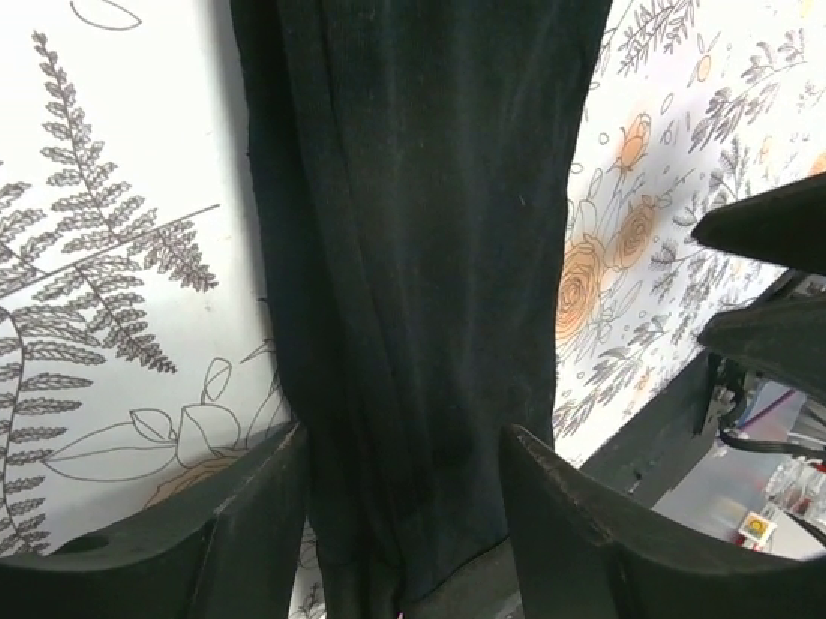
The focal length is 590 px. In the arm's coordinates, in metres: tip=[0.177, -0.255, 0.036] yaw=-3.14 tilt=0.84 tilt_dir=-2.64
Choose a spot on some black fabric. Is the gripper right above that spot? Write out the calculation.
Black fabric: at (413, 134)
Going straight down, the gripper lands at: (404, 436)
Gap right in the picture ≈ -0.002 m
Gap up in the picture ≈ 0.072 m
Picture right, in the arm's axes = (cos(yaw), sin(yaw)) = (cos(-3.14), sin(-3.14)) = (-1.000, -0.002)
Picture up, in the arm's axes = (-sin(yaw), cos(yaw)) = (0.002, -1.000)
Move = gap right × picture right + gap up × picture up = -0.002 × (-1.000, -0.002) + 0.072 × (0.002, -1.000) = (0.002, -0.072) m
New position = tip + move = (0.177, -0.255) + (0.002, -0.072) = (0.179, -0.327) m
Length of the move = √(0.002² + (-0.072)²) = 0.072 m
Lined up (within 0.02 m)? 0.072 ≥ 0.02, so no
